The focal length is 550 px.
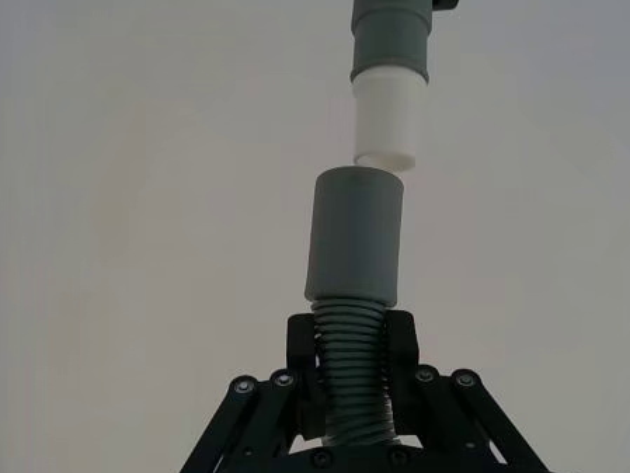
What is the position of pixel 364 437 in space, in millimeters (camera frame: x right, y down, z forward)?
(14, 56, 153)

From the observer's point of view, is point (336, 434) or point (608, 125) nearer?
point (336, 434)

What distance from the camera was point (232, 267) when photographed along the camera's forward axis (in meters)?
0.500

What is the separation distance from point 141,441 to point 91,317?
0.119 metres

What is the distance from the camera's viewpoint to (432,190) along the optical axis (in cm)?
49.8

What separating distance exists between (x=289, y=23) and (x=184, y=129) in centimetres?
13.6

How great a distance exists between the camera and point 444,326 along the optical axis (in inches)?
19.38

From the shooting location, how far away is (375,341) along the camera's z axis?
163mm

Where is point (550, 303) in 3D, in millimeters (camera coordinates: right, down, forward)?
(211, 60, 487)

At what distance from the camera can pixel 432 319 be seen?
0.494 meters

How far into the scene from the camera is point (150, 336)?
493 mm

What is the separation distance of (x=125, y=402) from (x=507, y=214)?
14.94 inches

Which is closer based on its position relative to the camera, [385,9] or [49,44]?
[385,9]

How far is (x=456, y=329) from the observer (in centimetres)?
49.1

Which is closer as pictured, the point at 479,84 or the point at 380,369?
the point at 380,369

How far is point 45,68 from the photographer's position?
488mm

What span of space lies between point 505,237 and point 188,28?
33.8cm

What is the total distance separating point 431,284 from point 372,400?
35.0 cm

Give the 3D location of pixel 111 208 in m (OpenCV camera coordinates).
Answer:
(-0.180, -0.025, 0.493)

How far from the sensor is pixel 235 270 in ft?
1.640

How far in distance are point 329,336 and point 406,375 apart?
25 mm
